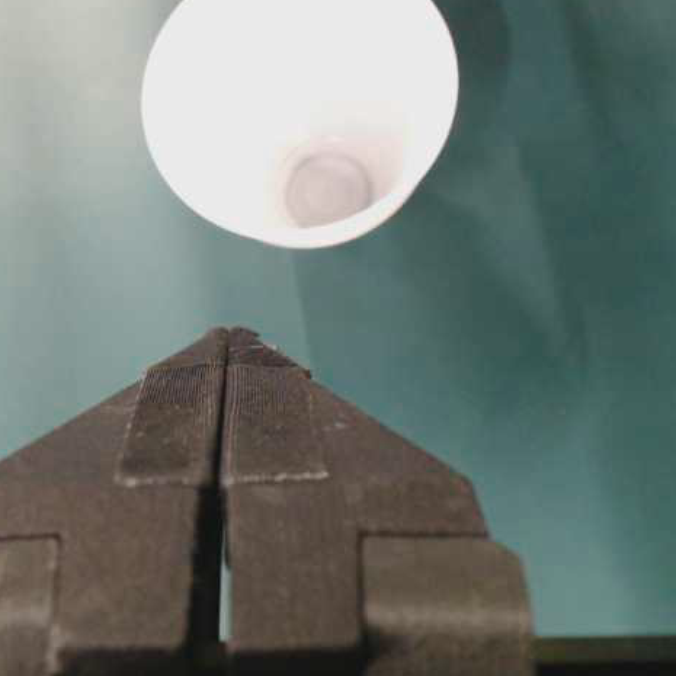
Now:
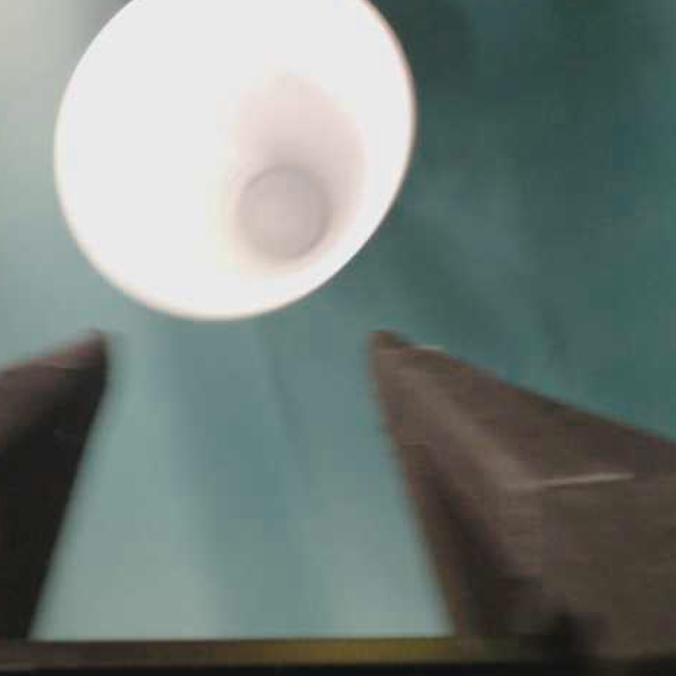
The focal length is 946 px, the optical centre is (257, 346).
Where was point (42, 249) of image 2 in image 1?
[102, 213]
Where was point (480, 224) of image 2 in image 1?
[511, 209]
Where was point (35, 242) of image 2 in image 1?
[96, 206]
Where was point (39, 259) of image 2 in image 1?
[99, 222]
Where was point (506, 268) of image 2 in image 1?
[534, 249]
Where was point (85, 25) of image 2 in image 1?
[156, 16]
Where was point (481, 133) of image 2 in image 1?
[516, 127]
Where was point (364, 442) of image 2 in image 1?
[393, 403]
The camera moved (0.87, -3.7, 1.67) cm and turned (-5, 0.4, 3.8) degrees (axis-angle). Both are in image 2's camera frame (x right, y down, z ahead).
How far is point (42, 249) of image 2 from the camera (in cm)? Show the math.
Same point in image 1: (102, 213)
Lens distortion: small
With the camera's turn undone = (102, 213) rotated by (5, -0.4, -3.8) degrees = (81, 138)
Shift in y = 138 - 249 = -111 px
Pixels from centre = 138 - 346 = -208 px
Depth = (focal length × move down - pixels from centre × move ahead) / shift = (946 × (-3.7) - (-208) × 1.67) / (-111) = (-3500.2 - (-347.36)) / (-111) = -3152.84 / (-111) = 28.4 cm
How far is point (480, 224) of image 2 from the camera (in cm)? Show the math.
Same point in image 1: (511, 209)
Lens distortion: small
With the camera's turn undone = (511, 209) rotated by (5, -0.4, -3.8) degrees = (496, 107)
Shift in y = 107 - 224 = -117 px
Pixels from centre = 107 - 346 = -239 px
Depth = (focal length × move down - pixels from centre × move ahead) / shift = (946 × (-3.7) - (-239) × 1.67) / (-117) = (-3500.2 - (-399.13)) / (-117) = -3101.07 / (-117) = 26.5 cm
